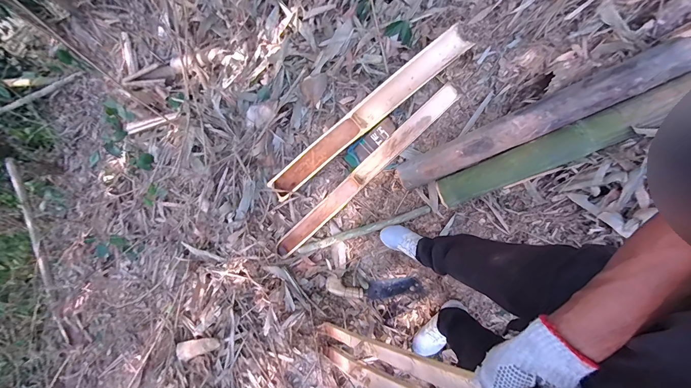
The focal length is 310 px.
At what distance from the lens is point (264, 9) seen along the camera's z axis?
151.0 cm

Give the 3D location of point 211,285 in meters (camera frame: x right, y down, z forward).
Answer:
(-0.598, 0.406, 1.367)

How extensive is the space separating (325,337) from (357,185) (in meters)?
0.62

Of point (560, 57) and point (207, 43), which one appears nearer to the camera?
point (560, 57)

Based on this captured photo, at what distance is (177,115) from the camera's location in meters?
1.77

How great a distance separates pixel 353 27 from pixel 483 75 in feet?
1.89

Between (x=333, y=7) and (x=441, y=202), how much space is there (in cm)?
100.2

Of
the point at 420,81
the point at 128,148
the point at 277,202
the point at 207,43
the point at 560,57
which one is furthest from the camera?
the point at 128,148

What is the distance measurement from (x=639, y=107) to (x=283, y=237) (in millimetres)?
1292

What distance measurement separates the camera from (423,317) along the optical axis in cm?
118.1

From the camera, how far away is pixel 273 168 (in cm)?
142.6

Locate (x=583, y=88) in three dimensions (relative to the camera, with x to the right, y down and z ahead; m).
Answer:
(0.730, -0.325, 0.943)

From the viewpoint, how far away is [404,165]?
45.99 inches

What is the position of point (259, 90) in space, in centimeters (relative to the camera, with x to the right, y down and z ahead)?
(-41.0, -49.3, 146.3)

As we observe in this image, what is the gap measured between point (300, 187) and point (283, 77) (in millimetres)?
534

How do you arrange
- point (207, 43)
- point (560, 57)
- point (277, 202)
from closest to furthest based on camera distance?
point (560, 57)
point (277, 202)
point (207, 43)

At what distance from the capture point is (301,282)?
4.213ft

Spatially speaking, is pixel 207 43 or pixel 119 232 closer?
pixel 207 43

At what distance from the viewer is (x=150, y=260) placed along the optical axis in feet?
5.71

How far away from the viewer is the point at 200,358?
1408mm

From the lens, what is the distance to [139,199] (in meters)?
1.88

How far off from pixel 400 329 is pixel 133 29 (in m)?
2.21
